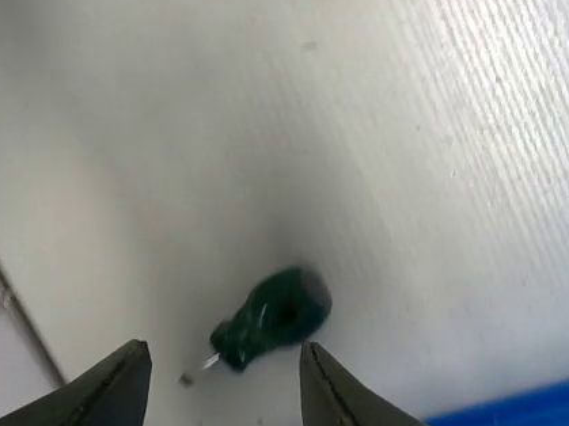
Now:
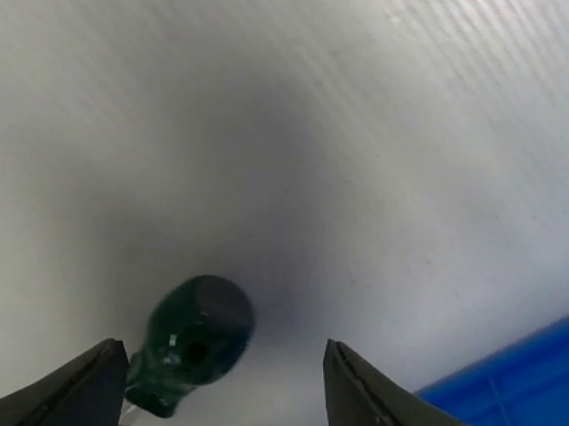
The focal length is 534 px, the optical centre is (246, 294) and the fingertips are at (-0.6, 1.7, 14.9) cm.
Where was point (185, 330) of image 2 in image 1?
[284, 297]
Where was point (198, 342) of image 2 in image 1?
[290, 308]
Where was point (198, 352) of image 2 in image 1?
[289, 315]
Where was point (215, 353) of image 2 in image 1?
[300, 319]
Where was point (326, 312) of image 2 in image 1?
[381, 325]
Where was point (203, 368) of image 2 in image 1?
[290, 328]
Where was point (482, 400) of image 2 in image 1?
out of view
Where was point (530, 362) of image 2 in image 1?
[530, 406]
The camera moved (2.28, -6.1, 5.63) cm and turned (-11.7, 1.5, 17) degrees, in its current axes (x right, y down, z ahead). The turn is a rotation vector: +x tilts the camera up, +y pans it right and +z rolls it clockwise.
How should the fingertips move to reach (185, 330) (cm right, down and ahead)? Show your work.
Match in image 1: (284, 297)
Lens distortion: small
With the camera's turn undone = (284, 297) rotated by (11.7, -1.5, -17) degrees = (254, 179)
Disparity in y = 179 - 330 = -151 px
Pixels from centre = 179 - 294 = -115 px
Depth = (focal length * move down - pixels from centre * move ahead) / disparity = (534 * (-6.1) - (-115) * 5.63) / (-151) = (-3257.4 - (-647.45)) / (-151) = -2609.95 / (-151) = 17.3 cm
Right of the camera = (x - centre x) * depth / focal length = (185 - 246) * 17.3 / 534 = -2.0 cm
Down from the camera = (y - centre y) * depth / focal length = (330 - 294) * 17.3 / 534 = 1.2 cm
Offset = (right, down, depth) - fingertips = (-2.0, 1.2, 17.3) - (-0.6, 1.7, 14.9) = (-1.4, -0.5, 2.4) cm
Between the fingers? no
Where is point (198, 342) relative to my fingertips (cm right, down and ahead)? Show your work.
Match in image 1: (290, 308)
Lens distortion: small
With the camera's turn undone = (290, 308) rotated by (11.7, -1.5, -17) degrees = (263, 188)
Disparity in y = 188 - 342 = -154 px
Pixels from centre = 188 - 294 = -106 px
Depth = (focal length * move down - pixels from centre * move ahead) / disparity = (534 * (-6.1) - (-106) * 5.63) / (-154) = (-3257.4 - (-596.78)) / (-154) = -2660.62 / (-154) = 17.3 cm
Right of the camera = (x - centre x) * depth / focal length = (198 - 246) * 17.3 / 534 = -1.6 cm
Down from the camera = (y - centre y) * depth / focal length = (342 - 294) * 17.3 / 534 = 1.6 cm
Offset = (right, down, depth) - fingertips = (-1.6, 1.6, 17.3) - (-0.6, 1.7, 14.9) = (-1.0, -0.1, 2.4) cm
Between the fingers? no
